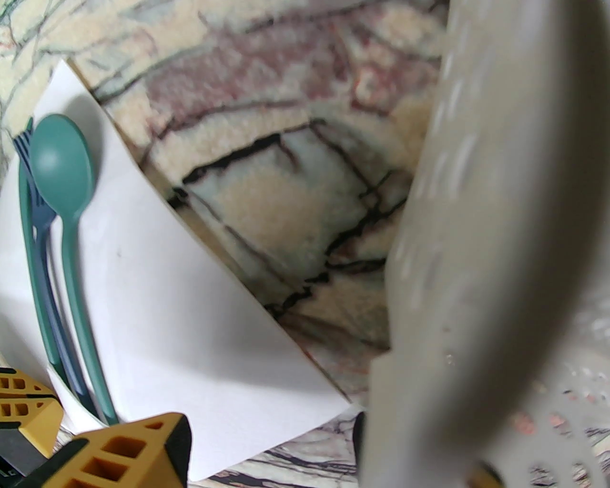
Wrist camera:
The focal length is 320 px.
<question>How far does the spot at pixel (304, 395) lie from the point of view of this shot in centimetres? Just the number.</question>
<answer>10.5</answer>
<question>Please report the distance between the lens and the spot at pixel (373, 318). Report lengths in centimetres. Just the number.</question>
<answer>9.5</answer>
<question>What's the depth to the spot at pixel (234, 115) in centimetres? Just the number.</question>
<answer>9.5</answer>
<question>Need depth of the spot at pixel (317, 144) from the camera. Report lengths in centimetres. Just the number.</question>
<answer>9.0</answer>
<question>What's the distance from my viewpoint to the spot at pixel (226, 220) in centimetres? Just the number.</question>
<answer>10.1</answer>
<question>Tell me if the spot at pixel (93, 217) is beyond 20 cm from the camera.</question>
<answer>nope</answer>
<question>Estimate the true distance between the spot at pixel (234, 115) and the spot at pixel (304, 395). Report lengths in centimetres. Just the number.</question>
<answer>9.8</answer>
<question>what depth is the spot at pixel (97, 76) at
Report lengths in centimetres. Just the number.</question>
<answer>10.5</answer>
